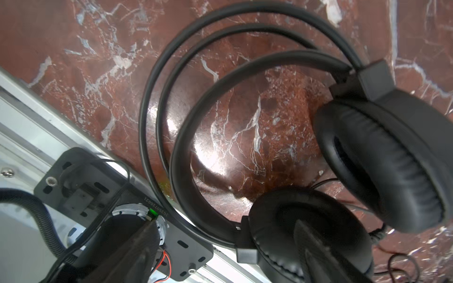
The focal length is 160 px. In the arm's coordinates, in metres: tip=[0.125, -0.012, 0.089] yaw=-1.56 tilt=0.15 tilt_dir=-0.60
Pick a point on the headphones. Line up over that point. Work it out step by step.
Headphones: at (384, 138)
Going straight down, the gripper lands at: (216, 162)
Error right in the image ≈ 0.097 m
Error up in the image ≈ 0.050 m
Image right, in the arm's axes = (cos(yaw), sin(yaw)) = (cos(-1.56), sin(-1.56)) = (0.011, -1.000)
Image up, in the arm's axes = (-sin(yaw), cos(yaw)) = (1.000, 0.011)
Move = error right × image right + error up × image up = 0.097 × (0.011, -1.000) + 0.050 × (1.000, 0.011) = (0.051, -0.096) m
Target = tip + move = (0.125, -0.012) + (0.051, -0.096) = (0.176, -0.108) m
Length of the move = √(0.051² + (-0.096)²) = 0.109 m
Lined up already (within 0.02 m)? 0.109 ≥ 0.02, so no
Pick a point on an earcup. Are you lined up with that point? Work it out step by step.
Earcup: at (379, 171)
Going straight down, the gripper lands at: (216, 162)
Error right in the image ≈ 0.095 m
Error up in the image ≈ 0.031 m (as if seen from straight overhead; perspective puts the point's pixel below the landing spot)
Image right, in the arm's axes = (cos(yaw), sin(yaw)) = (cos(-1.56), sin(-1.56)) = (0.011, -1.000)
Image up, in the arm's axes = (-sin(yaw), cos(yaw)) = (1.000, 0.011)
Move = error right × image right + error up × image up = 0.095 × (0.011, -1.000) + 0.031 × (1.000, 0.011) = (0.032, -0.095) m
Target = tip + move = (0.125, -0.012) + (0.032, -0.095) = (0.157, -0.107) m
Length of the move = √(0.032² + (-0.095)²) = 0.100 m
Lined up (within 0.02 m)? 0.100 ≥ 0.02, so no
